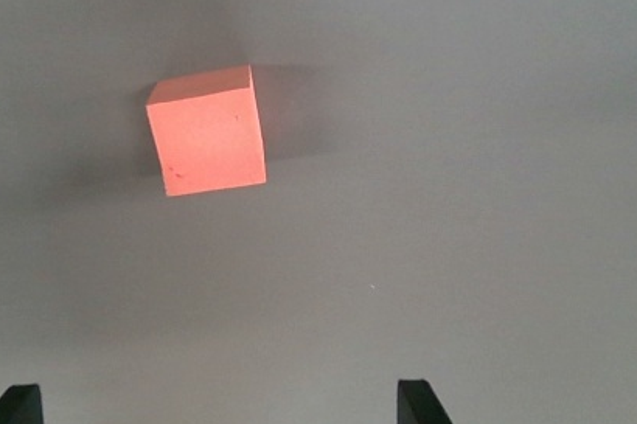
Input: width of the orange block, in mm?
Output: 63 millimeters
Input: Estimate the camera's range to the orange block. Use mm.
Output: 351 millimeters
